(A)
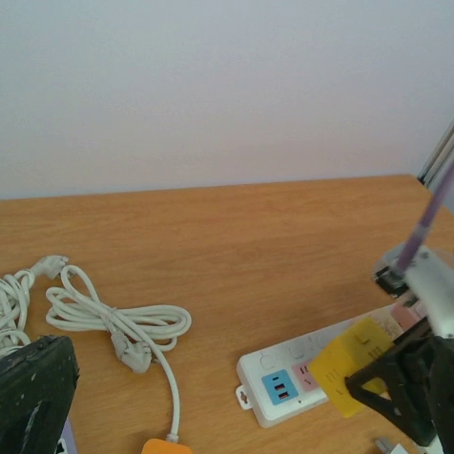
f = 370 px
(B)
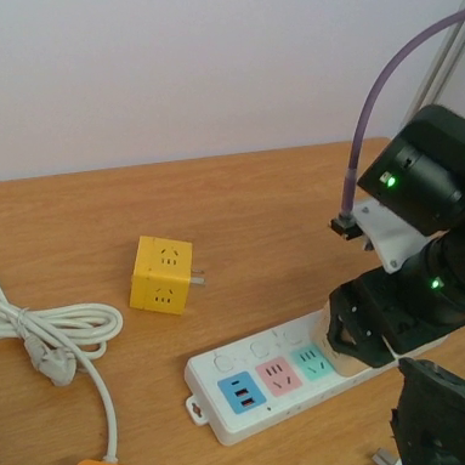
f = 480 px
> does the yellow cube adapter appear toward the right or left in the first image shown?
Right.
